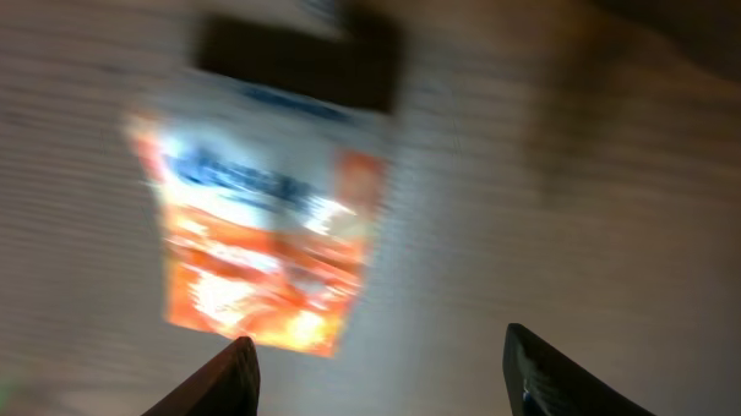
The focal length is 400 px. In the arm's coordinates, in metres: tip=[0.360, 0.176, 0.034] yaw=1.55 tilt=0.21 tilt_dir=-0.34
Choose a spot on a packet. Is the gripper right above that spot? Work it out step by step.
Packet: at (263, 159)
Going straight down, the gripper lands at: (380, 242)
Gap right in the picture ~ -0.023 m
Gap up in the picture ~ 0.046 m
Picture right, in the arm's axes = (cos(yaw), sin(yaw)) = (cos(1.55), sin(1.55)) = (0.021, 1.000)
Picture up, in the arm's axes = (-sin(yaw), cos(yaw)) = (-1.000, 0.021)
Move = gap right * picture right + gap up * picture up = -0.023 * (0.021, 1.000) + 0.046 * (-1.000, 0.021) = (-0.046, -0.022) m
Goal = tip + move = (0.360, 0.176) + (-0.046, -0.022) = (0.314, 0.154) m
Distance to move = sqrt((-0.046)**2 + (-0.022)**2) = 0.051 m
Lined up (within 0.02 m)? 0.051 >= 0.02, so no
